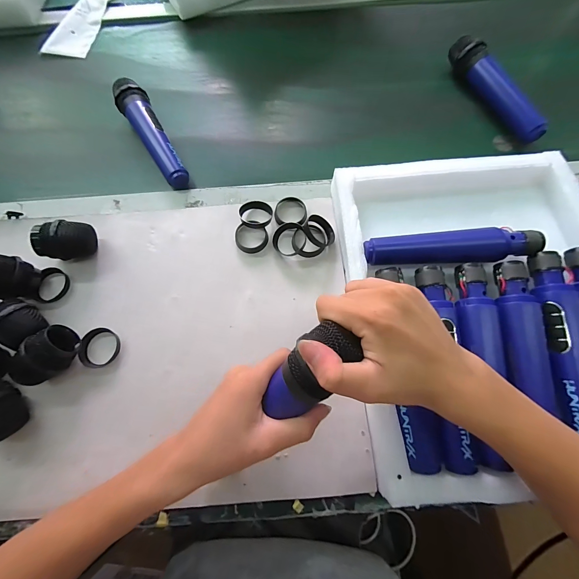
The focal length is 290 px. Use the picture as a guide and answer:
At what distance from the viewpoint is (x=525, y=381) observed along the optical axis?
0.29m

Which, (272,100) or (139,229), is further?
(272,100)

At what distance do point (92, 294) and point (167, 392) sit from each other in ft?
0.52

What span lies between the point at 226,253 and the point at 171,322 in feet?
0.35

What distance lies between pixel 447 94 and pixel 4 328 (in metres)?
0.71

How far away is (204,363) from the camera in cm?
34.0

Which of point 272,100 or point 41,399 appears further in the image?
point 272,100

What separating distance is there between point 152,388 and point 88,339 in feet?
0.32

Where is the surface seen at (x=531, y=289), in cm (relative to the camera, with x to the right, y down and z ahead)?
(26.3, -0.1, 32.5)

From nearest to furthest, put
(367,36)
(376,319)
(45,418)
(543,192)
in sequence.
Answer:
(376,319) → (45,418) → (543,192) → (367,36)

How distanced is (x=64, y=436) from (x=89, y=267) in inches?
7.76

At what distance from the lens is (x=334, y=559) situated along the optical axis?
0.35m

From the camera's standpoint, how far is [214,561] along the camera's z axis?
35.4 centimetres

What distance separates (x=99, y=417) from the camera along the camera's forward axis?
1.073 ft

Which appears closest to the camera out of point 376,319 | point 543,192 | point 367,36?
point 376,319

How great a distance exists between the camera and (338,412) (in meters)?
0.32

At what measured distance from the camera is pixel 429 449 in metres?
0.27

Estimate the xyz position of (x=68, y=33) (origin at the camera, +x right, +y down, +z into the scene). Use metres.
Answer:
(-0.409, -0.473, 0.506)

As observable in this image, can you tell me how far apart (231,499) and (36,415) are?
0.24 meters

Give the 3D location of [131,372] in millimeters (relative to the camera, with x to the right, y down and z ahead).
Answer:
(-183, 94, 338)

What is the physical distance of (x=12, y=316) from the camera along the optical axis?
0.32 metres

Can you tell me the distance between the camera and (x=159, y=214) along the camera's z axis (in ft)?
1.28

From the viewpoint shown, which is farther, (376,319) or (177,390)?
(177,390)
